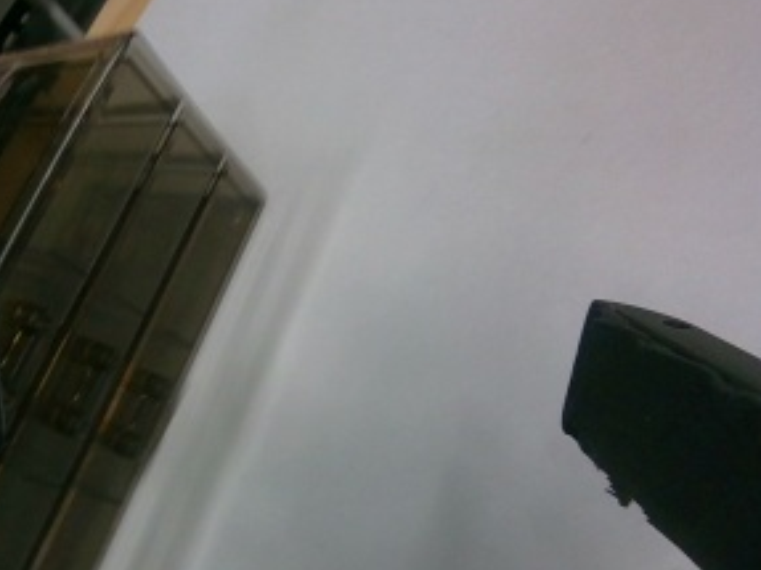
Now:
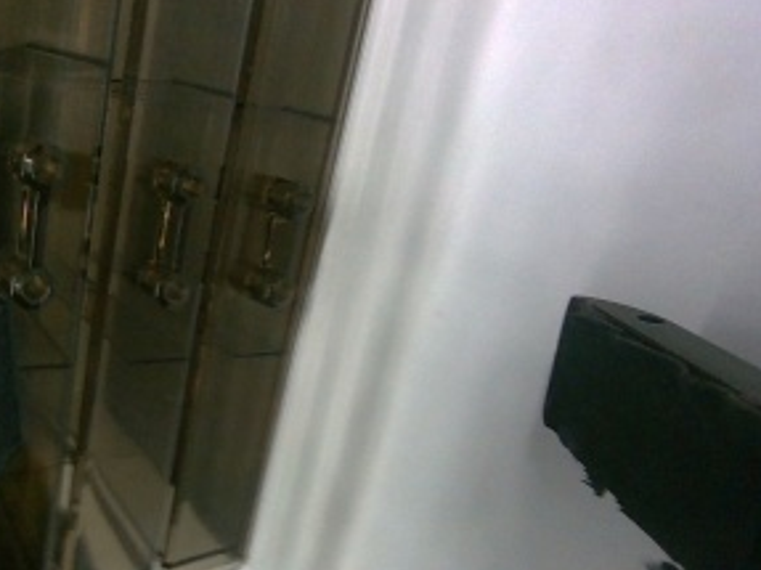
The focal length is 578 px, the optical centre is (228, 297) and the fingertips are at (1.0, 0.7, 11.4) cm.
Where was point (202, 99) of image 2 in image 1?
[126, 312]
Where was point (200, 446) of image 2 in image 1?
out of view
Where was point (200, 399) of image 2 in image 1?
[54, 529]
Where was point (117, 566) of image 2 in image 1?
out of view
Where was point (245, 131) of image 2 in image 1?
[143, 338]
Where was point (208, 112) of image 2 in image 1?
[126, 320]
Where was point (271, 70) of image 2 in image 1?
[165, 307]
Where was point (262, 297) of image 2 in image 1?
[125, 451]
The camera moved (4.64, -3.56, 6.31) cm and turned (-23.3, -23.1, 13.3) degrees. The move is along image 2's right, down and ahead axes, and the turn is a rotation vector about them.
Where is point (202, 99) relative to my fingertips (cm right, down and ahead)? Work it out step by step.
In image 1: (126, 312)
Lens distortion: small
With the camera's turn undone = (126, 312) rotated by (23.3, 23.1, -13.3) degrees = (342, 60)
Parallax in x = 342 − 202 = 140 px
Pixels from centre = 342 − 228 = 114 px
Depth = (focal length × move right − pixels from centre × move ahead) / parallax = (578 × 4.64 − 114 × 6.31) / 140 = (2681.92 − 719.34) / 140 = 1962.58 / 140 = 14.0 cm
Right of the camera = (x − centre x) × depth / focal length = (202 − 228) × 14.0 / 578 = -0.6 cm
Down from the camera = (y − centre y) × depth / focal length = (99 − 297) × 14.0 / 578 = -4.8 cm
Offset = (right, down, depth) − fingertips = (-0.6, -4.8, 14.0) − (1.0, 0.7, 11.4) = (-1.6, -5.5, 2.6) cm
Between the fingers? no
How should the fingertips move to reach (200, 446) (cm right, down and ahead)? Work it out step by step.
In image 1: out of view, so can't triangulate
Depth ≈ 17.5 cm
Right of the camera = (x − centre x) × depth / focal length = (200 − 228) × 17.5 / 578 = -0.8 cm
Down from the camera = (y − centre y) × depth / focal length = (446 − 297) × 17.5 / 578 = 4.5 cm
Offset = (right, down, depth) − fingertips = (-0.8, 4.5, 17.5) − (1.0, 0.7, 11.4) = (-1.8, 3.8, 6.1) cm
Between the fingers? no
